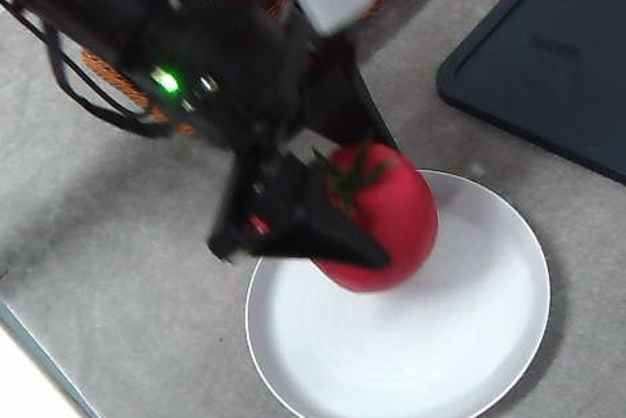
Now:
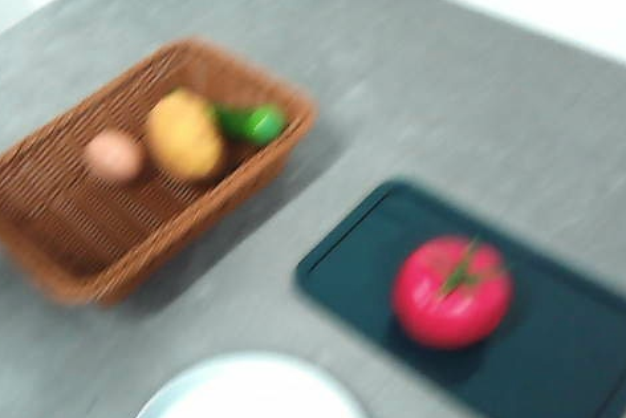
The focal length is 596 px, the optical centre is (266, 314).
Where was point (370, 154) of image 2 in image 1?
out of view
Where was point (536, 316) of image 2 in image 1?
out of view
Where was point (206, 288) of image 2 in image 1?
hidden
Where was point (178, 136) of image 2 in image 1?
out of view
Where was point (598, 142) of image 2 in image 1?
out of view
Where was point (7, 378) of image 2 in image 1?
[141, 229]
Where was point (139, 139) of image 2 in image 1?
out of view
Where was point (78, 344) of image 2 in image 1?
[206, 188]
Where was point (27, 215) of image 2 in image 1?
hidden
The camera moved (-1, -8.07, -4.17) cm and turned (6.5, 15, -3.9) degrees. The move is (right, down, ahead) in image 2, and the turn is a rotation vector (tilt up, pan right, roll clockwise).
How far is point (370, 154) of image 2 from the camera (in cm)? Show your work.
Same point in image 1: out of view, so can't triangulate
Depth by eye ≈ 58.8 cm
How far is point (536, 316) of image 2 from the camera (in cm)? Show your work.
Same point in image 1: out of view, so can't triangulate
Depth by eye ≈ 47.5 cm
